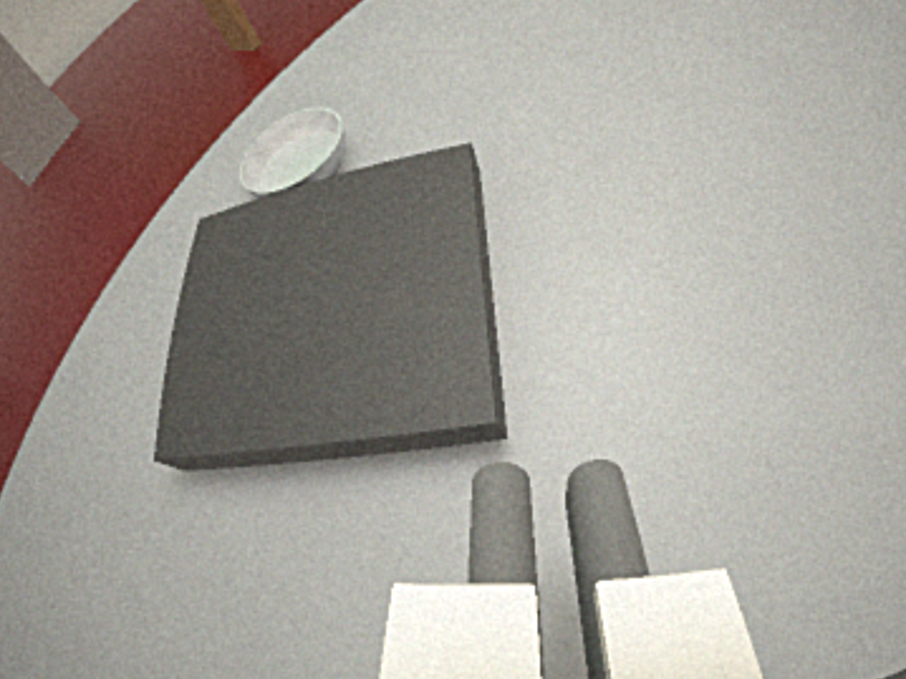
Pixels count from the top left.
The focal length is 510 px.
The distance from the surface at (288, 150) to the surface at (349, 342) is 16.7 centimeters.
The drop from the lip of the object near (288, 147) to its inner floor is 1.5 centimeters.
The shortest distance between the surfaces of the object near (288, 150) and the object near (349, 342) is 0.5 centimeters.
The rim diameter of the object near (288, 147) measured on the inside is 6.6 centimeters.
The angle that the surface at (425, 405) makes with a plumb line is 90 degrees.
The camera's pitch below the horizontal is 61 degrees.
